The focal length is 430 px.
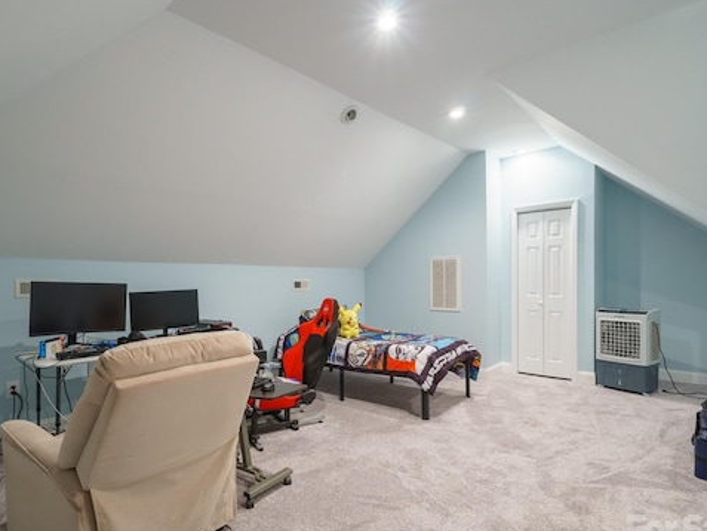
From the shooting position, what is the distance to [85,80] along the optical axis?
8.33 ft

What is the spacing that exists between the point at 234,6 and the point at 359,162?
7.86 feet

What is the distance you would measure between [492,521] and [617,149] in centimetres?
262

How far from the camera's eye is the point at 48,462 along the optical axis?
5.03 ft

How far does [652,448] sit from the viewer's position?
11.0 feet

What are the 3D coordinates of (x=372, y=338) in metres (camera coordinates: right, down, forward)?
(0.19, 0.82, 4.74)

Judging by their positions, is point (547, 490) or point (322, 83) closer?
point (547, 490)

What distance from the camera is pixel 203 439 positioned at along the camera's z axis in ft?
5.74

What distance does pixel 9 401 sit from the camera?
2.98 m

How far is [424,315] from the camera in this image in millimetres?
6112

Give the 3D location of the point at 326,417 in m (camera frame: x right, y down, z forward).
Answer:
(-0.26, 1.42, 3.90)

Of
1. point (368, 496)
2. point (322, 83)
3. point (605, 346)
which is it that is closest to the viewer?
point (368, 496)

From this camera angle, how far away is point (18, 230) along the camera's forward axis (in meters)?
2.98

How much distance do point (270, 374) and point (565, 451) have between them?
224 centimetres

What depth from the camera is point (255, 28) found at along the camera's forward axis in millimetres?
2758

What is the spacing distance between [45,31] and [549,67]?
3.15 meters

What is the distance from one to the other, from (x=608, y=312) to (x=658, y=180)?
7.27 ft

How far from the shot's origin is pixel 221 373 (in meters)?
1.69

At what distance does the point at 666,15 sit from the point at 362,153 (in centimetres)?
259

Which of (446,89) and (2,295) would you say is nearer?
(2,295)

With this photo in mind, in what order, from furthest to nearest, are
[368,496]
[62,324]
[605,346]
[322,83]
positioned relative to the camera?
[605,346], [322,83], [62,324], [368,496]

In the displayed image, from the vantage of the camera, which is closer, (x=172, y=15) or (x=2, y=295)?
(x=172, y=15)

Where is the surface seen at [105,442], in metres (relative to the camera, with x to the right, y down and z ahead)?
(-0.87, 0.62, 1.37)
